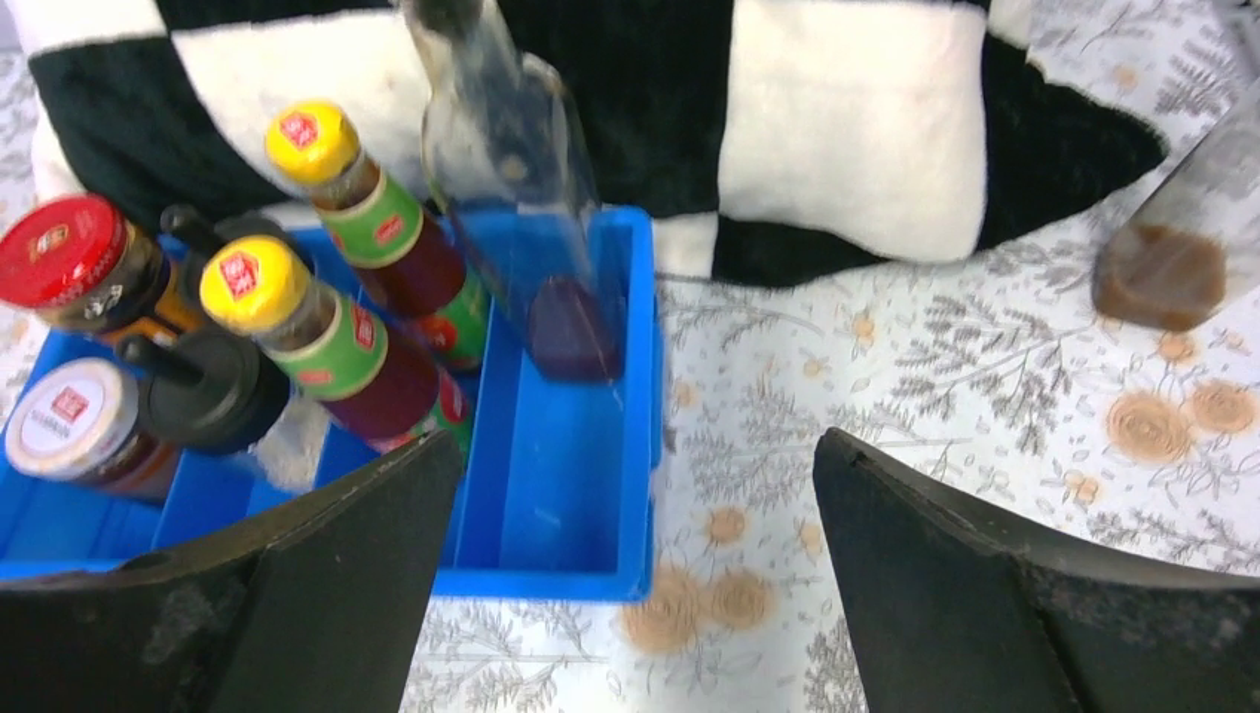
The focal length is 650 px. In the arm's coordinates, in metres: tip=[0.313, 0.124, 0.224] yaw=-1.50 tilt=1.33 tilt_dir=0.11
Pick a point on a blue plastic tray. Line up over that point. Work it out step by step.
Blue plastic tray: pixel (549, 538)
Spot straight below the gripper: (694, 574)
Error right in the picture ≈ -0.081 m
Error up in the picture ≈ 0.021 m
Picture right, in the arm's axes = (cos(yaw), sin(yaw)) = (cos(-1.50), sin(-1.50)) = (0.071, -0.997)
Picture up, in the arm's axes = (-sin(yaw), cos(yaw)) = (0.997, 0.071)
Move = error right × picture right + error up × picture up = -0.081 × (0.071, -0.997) + 0.021 × (0.997, 0.071) = (0.015, 0.082) m
New position = tip + move = (0.313, 0.124) + (0.015, 0.082) = (0.328, 0.206) m
Distance to move = √(0.015² + 0.082²) = 0.083 m
Already lined up (within 0.02 m)? 0.083 ≥ 0.02, so no
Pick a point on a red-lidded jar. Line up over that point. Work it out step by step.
Red-lidded jar: pixel (89, 274)
Spot straight below the gripper: (694, 574)
Error right in the picture ≈ -0.276 m
Error up in the picture ≈ 0.123 m
Picture right, in the arm's axes = (cos(yaw), sin(yaw)) = (cos(-1.50), sin(-1.50)) = (0.071, -0.997)
Picture up, in the arm's axes = (-sin(yaw), cos(yaw)) = (0.997, 0.071)
Move = error right × picture right + error up × picture up = -0.276 × (0.071, -0.997) + 0.123 × (0.997, 0.071) = (0.103, 0.284) m
New position = tip + move = (0.313, 0.124) + (0.103, 0.284) = (0.416, 0.408) m
Distance to move = √(0.103² + 0.284²) = 0.302 m
Already lined up (within 0.02 m)? 0.302 ≥ 0.02, so no
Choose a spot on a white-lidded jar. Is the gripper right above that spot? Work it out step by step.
White-lidded jar: pixel (76, 438)
Spot straight below the gripper: (694, 574)
Error right in the picture ≈ -0.292 m
Error up in the picture ≈ 0.054 m
Picture right, in the arm's axes = (cos(yaw), sin(yaw)) = (cos(-1.50), sin(-1.50)) = (0.071, -0.997)
Picture up, in the arm's axes = (-sin(yaw), cos(yaw)) = (0.997, 0.071)
Move = error right × picture right + error up × picture up = -0.292 × (0.071, -0.997) + 0.054 × (0.997, 0.071) = (0.033, 0.295) m
New position = tip + move = (0.313, 0.124) + (0.033, 0.295) = (0.346, 0.419) m
Distance to move = √(0.033² + 0.295²) = 0.297 m
Lined up (within 0.02 m)? 0.297 ≥ 0.02, so no
